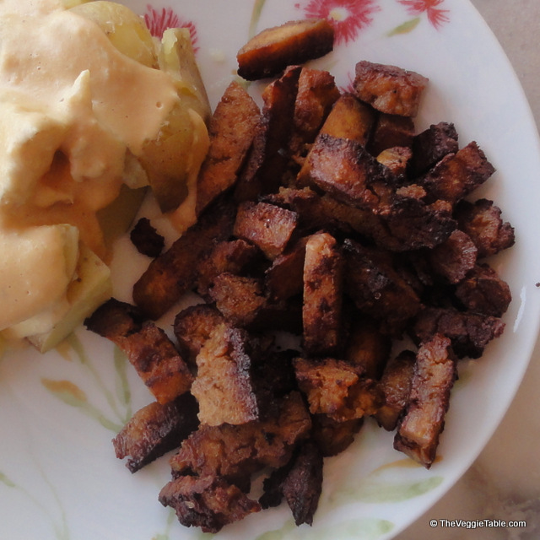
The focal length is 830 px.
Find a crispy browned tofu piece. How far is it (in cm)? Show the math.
Pixel: (245, 443)
Edges: (172, 468), (310, 421)
Span in the image = sqrt((310 - 172)**2 + (468 - 421)**2) = 146 px
True span ~ 4.7 cm
Depth = focal length * true span / span in the image = 830 * 4.7 / 146 = 26.7 cm
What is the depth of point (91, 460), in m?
0.285
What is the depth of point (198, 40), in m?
0.297
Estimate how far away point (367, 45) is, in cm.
29.0
